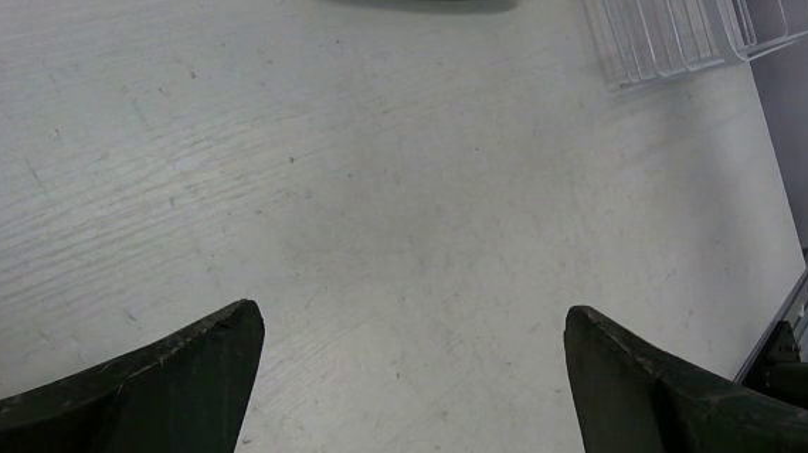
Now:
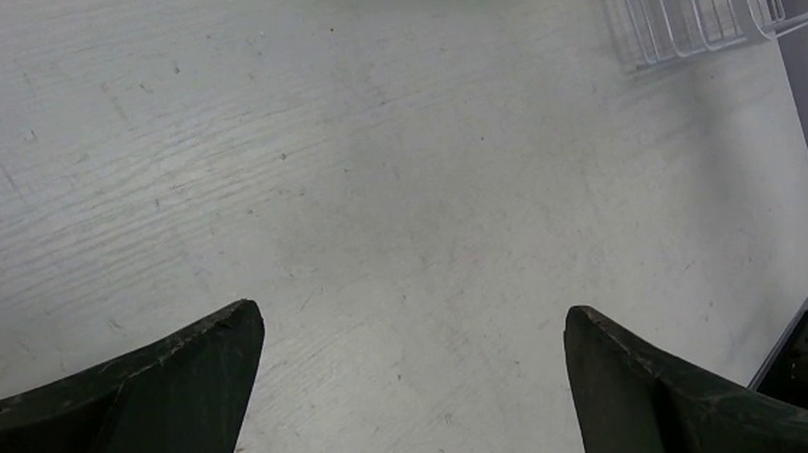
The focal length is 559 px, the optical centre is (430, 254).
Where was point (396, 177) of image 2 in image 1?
[396, 183]
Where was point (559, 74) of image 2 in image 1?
[548, 89]
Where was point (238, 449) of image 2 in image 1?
[245, 442]
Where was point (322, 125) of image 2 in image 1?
[328, 131]
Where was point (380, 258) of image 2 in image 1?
[381, 260]
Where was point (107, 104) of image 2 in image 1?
[126, 105]
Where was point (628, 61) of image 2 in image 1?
[613, 80]
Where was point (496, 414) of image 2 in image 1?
[489, 413]
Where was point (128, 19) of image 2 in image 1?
[148, 25]
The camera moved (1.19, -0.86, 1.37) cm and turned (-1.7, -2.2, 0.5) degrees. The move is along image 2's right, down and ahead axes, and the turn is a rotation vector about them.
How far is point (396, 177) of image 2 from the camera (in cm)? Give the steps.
In image 1: (396, 183)
Lens distortion: small
With the camera's turn undone = (396, 183) rotated by (1.7, 2.2, -0.5) degrees = (417, 166)
Shift in x = 417 − 396 = 21 px
Pixels from centre = 417 − 430 = -13 px
Depth = (focal length × move right − pixels from centre × move ahead) / shift = (559 × 1.19 − (-13) × 1.37) / 21 = (665.21 − (-17.81)) / 21 = 683.02 / 21 = 32.5 cm
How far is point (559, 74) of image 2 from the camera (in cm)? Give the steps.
In image 1: (548, 89)
Lens distortion: small
With the camera's turn undone = (548, 89) rotated by (1.7, 2.2, -0.5) degrees = (570, 68)
Shift in x = 570 − 559 = 11 px
Pixels from centre = 570 − 430 = 140 px
Depth = (focal length × move right − pixels from centre × move ahead) / shift = (559 × 1.19 − 140 × 1.37) / 11 = (665.21 − 191.8) / 11 = 473.41 / 11 = 43.0 cm
